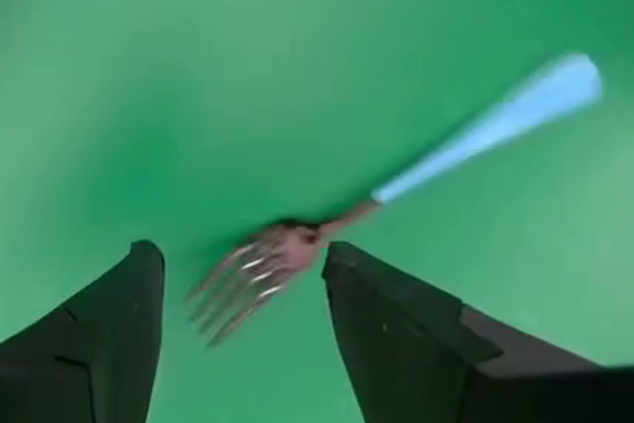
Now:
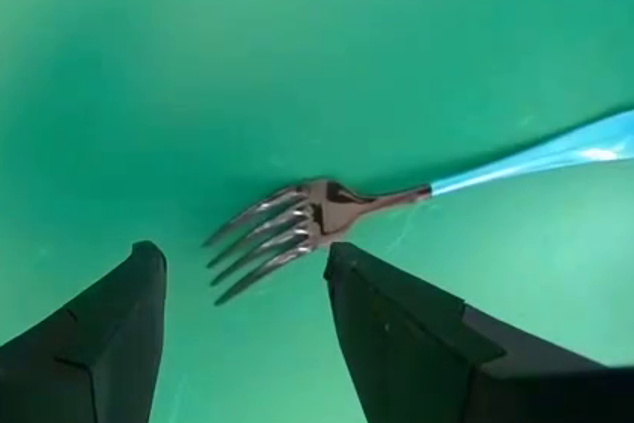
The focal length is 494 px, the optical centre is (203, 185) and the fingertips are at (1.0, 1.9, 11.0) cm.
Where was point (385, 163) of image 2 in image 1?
[331, 188]
